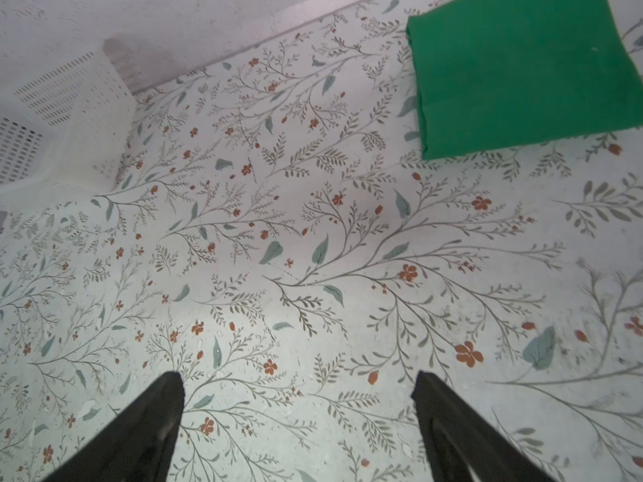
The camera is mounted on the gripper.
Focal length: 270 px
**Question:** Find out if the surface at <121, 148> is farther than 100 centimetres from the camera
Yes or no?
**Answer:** No

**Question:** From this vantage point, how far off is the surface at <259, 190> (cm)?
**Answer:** 34.8 centimetres

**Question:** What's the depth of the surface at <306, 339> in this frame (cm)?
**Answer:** 27.4 centimetres

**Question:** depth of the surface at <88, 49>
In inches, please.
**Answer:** 16.7 inches

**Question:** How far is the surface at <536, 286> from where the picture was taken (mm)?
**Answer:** 234 millimetres

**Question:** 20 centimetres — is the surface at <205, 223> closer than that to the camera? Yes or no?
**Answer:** No

